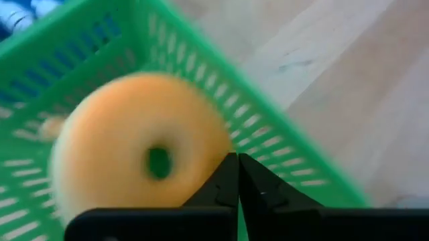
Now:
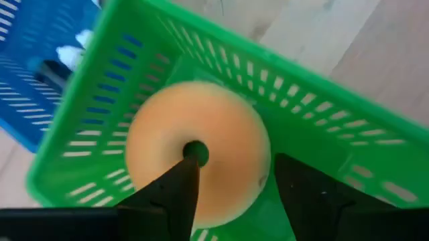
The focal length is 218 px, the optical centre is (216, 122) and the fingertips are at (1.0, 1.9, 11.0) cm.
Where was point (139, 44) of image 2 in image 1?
[116, 33]
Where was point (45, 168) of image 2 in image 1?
out of view
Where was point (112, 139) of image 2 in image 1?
[33, 119]
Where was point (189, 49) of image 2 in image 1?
[163, 56]
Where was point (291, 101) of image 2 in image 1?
[243, 132]
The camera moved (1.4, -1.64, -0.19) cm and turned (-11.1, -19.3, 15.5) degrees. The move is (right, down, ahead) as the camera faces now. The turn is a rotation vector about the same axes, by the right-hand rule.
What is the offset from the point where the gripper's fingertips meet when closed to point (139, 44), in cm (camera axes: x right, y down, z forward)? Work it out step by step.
Match in image 1: (116, 33)
Lens distortion: small
With the camera's turn undone = (116, 33) rotated by (11.1, 19.3, -15.5) degrees = (166, 13)
Shift in y = 13 - 44 = -31 px
Pixels from centre = 13 - 122 = -109 px
Depth = (focal length * move down - pixels from centre * move ahead) / shift = (218 * (-1.64) - (-109) * (-0.19)) / (-31) = (-357.52 - 20.71) / (-31) = -378.23 / (-31) = 12.2 cm
Right of the camera = (x - centre x) * depth / focal length = (139 - 216) * 12.2 / 218 = -4.3 cm
Down from the camera = (y - centre y) * depth / focal length = (44 - 122) * 12.2 / 218 = -4.4 cm
Offset = (right, down, depth) - fingertips = (-4.3, -4.4, 12.2) - (1.0, 1.9, 11.0) = (-5.3, -6.3, 1.2) cm
Would closing now pinch that exact spot? no
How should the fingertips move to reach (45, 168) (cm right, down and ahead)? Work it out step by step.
Match in image 1: out of view, so can't triangulate
Depth: about 11.0 cm
Right of the camera = (x - centre x) * depth / focal length = (45 - 216) * 11.0 / 218 = -8.6 cm
Down from the camera = (y - centre y) * depth / focal length = (168 - 122) * 11.0 / 218 = 2.3 cm
Offset = (right, down, depth) - fingertips = (-8.6, 2.3, 11.0) - (1.0, 1.9, 11.0) = (-9.6, 0.4, 0.0) cm
Would closing now pinch that exact spot? no
